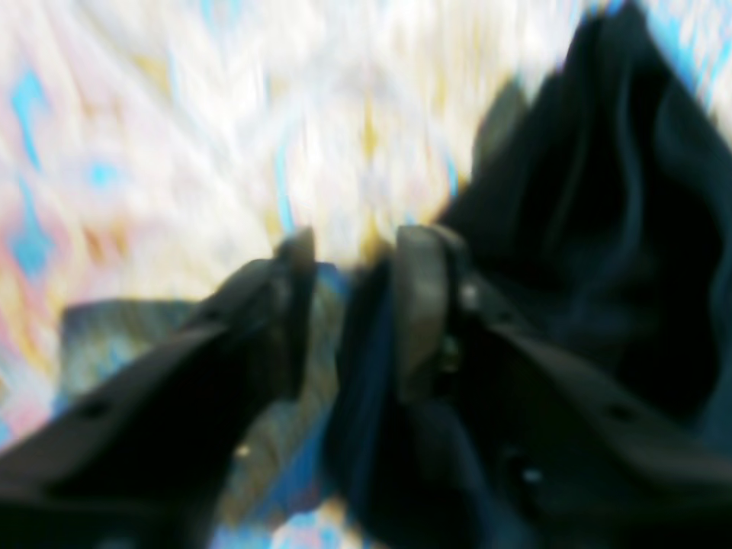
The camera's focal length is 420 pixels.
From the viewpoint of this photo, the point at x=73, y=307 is 143 mm away.
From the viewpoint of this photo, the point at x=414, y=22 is 196 mm away.
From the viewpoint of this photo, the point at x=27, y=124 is 139 mm away.
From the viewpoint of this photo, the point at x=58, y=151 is 142 mm away.
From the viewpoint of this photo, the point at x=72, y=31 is 145 mm away.
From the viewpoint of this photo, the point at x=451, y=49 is 203 mm away.
